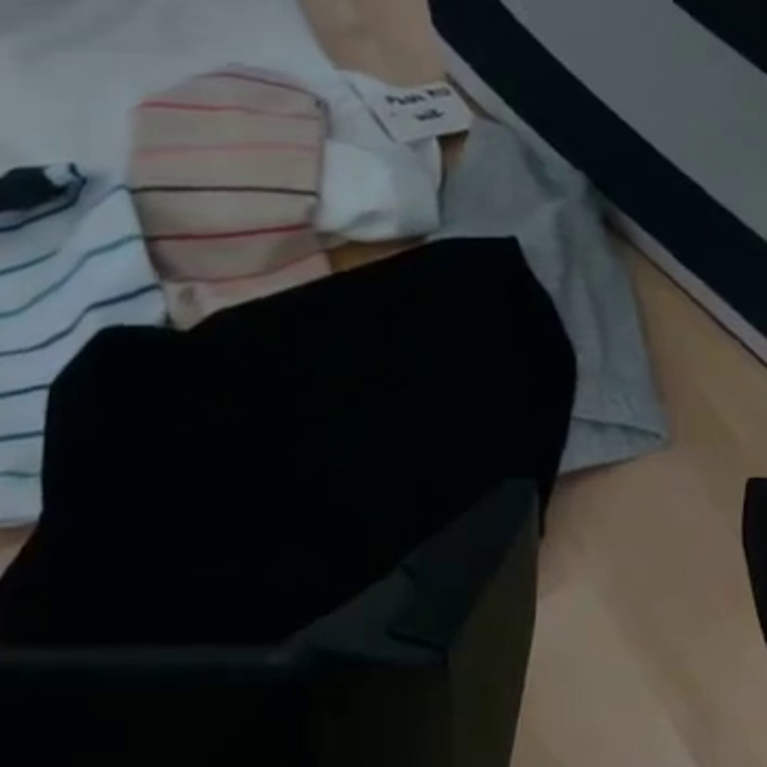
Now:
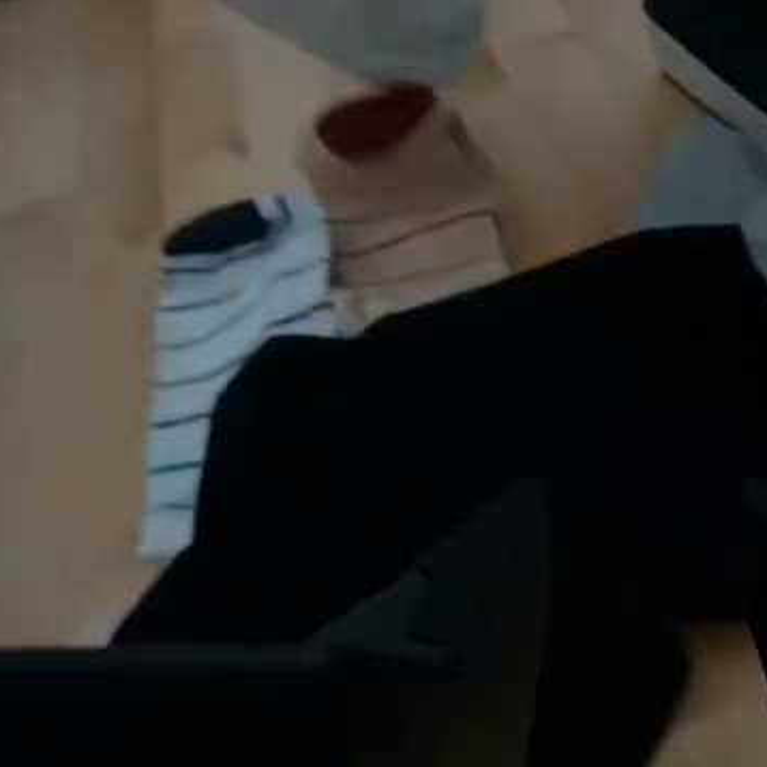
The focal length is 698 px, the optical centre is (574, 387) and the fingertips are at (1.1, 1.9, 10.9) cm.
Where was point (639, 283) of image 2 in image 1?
[441, 289]
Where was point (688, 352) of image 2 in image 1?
[480, 343]
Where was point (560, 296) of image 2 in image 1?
[380, 304]
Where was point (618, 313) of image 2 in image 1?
[425, 314]
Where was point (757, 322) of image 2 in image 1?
[530, 317]
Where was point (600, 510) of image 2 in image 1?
[420, 469]
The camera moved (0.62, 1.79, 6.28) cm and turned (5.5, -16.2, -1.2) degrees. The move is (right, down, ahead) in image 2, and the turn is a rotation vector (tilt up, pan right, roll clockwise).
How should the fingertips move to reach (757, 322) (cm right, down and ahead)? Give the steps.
In image 1: (530, 317)
Lens distortion: small
With the camera's turn undone = (530, 317) rotated by (-5.5, 16.2, 1.2) degrees = (731, 385)
Shift in y = 385 - 322 = 63 px
Pixels from centre = 385 - 387 = -2 px
Depth = (focal length · move down - pixels from centre · move ahead) / shift = (698 · 1.79 - (-2) · 6.28) / 63 = (1249.42 - (-12.56)) / 63 = 1261.98 / 63 = 20.0 cm
Right of the camera = (x - centre x) · depth / focal length = (757 - 574) · 20.0 / 698 = 5.2 cm
Down from the camera = (y - centre y) · depth / focal length = (322 - 387) · 20.0 / 698 = -1.9 cm
Offset = (right, down, depth) - fingertips = (5.2, -1.9, 20.0) - (1.1, 1.9, 10.9) = (4.1, -3.8, 9.1) cm
Is that point where the fingertips would close? no
